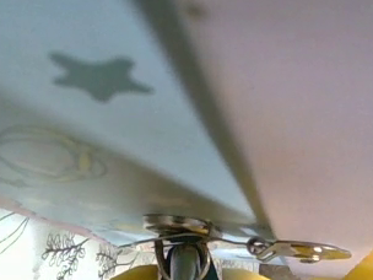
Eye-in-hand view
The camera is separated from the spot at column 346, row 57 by 0.041 metres.
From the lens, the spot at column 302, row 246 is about 0.105 metres away.
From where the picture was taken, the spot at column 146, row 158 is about 0.064 metres away.
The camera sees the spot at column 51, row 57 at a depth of 0.043 metres.
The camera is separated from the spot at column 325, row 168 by 0.063 metres.
